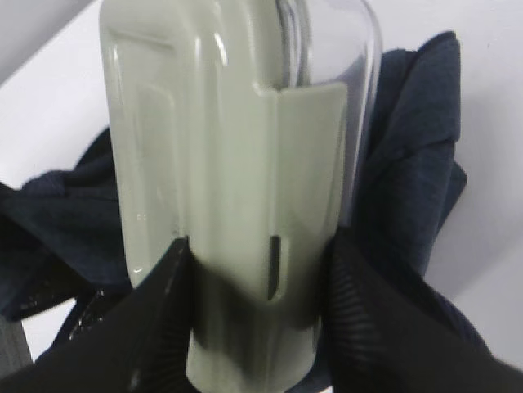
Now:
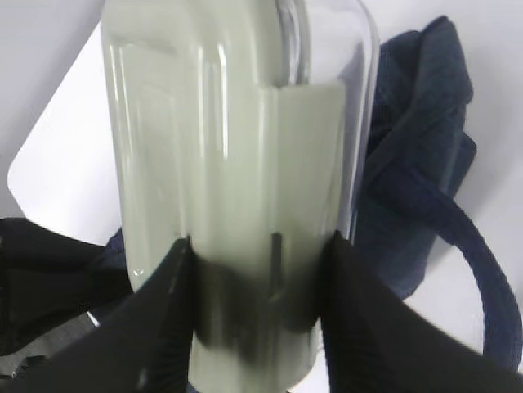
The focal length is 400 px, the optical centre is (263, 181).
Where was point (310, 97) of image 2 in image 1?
moved
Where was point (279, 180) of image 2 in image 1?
moved
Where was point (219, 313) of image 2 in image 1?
moved
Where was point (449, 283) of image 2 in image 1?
hidden
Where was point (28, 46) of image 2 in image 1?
out of view
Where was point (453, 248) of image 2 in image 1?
hidden
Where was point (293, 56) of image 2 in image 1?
moved
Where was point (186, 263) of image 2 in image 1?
on the gripper
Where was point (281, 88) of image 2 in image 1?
moved
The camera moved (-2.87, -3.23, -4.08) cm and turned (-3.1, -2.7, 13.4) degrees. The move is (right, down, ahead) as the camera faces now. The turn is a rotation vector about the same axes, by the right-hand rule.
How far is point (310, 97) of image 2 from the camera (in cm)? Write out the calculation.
Match in image 1: it moved, so can't triangulate
Depth ≈ 9.8 cm
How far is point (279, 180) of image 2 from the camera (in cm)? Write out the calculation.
Match in image 1: it moved, so can't triangulate
Depth ≈ 10.1 cm
